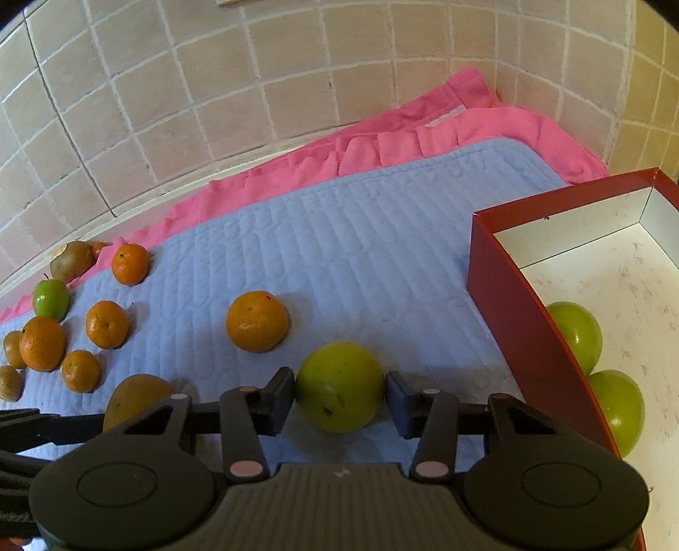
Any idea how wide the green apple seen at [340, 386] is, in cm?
4 cm

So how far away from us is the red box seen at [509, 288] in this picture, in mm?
149 mm

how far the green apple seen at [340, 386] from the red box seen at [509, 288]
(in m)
0.10 m

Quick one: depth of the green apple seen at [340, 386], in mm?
127 mm

